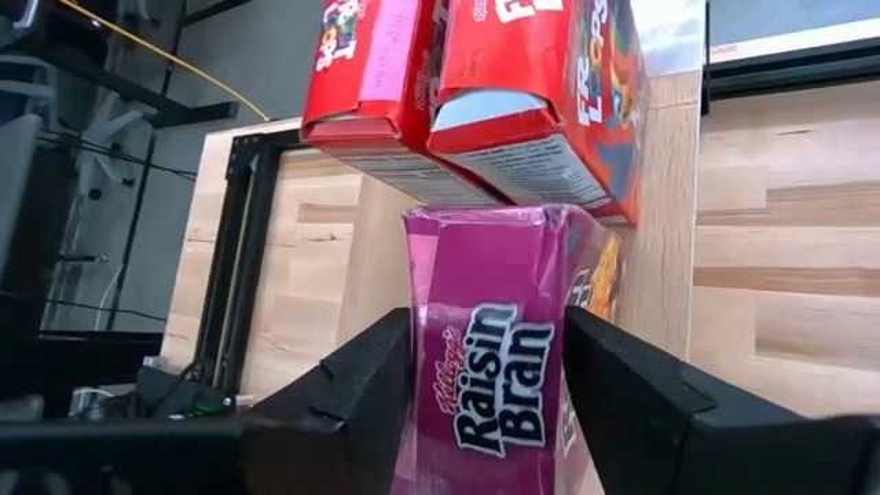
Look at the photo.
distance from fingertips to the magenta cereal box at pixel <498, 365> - 0.022 metres
